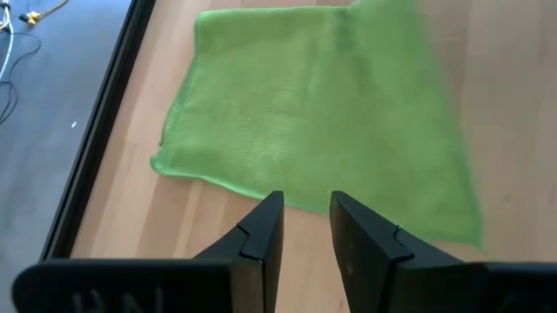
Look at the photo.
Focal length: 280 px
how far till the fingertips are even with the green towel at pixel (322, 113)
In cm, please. In the gripper's forward direction, the gap from the tips to the green towel at pixel (322, 113) measures 16.8 centimeters.
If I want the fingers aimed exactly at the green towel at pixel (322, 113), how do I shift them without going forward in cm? The horizontal and vertical correction to target the green towel at pixel (322, 113) is 2.8 centimeters right and 0.5 centimeters up.
